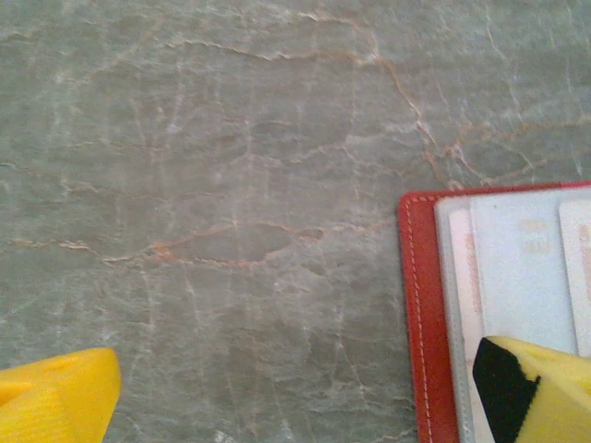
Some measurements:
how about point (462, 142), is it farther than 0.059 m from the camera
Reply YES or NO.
YES

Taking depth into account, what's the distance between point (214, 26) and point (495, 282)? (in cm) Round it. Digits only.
17

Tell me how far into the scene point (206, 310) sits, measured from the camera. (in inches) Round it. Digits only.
6

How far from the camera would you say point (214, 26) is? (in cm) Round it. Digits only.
17

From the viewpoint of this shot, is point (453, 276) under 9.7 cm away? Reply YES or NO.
NO

